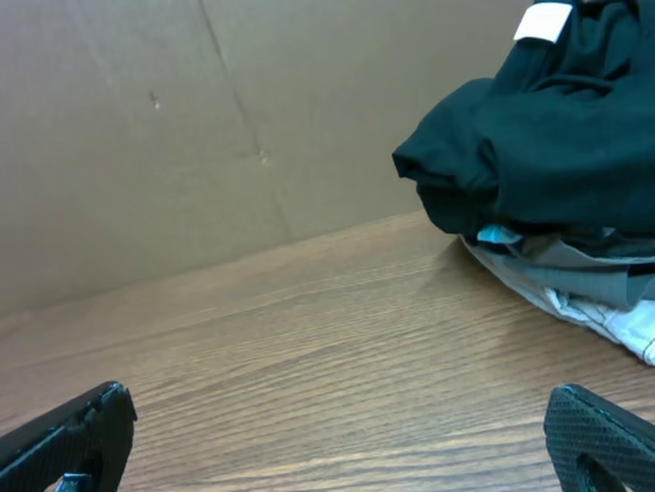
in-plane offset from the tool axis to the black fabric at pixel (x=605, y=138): 0.150 m to the right, 0.022 m up
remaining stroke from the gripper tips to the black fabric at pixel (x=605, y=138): 0.181 m
